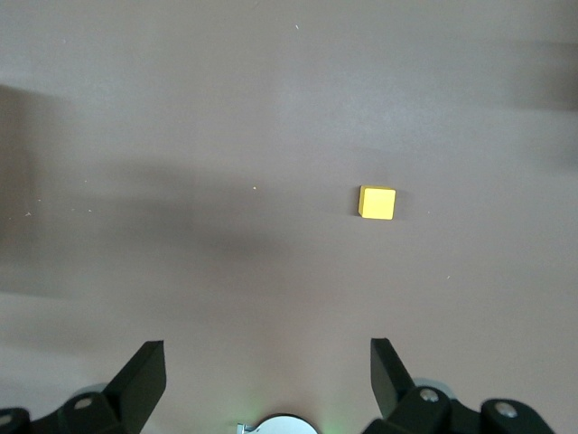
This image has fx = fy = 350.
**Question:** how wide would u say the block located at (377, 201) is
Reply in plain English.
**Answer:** The block located at (377, 201) has a width of 5.7 cm.

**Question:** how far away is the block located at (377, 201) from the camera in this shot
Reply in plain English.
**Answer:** Looking through the camera, the block located at (377, 201) is about 57.4 cm away.

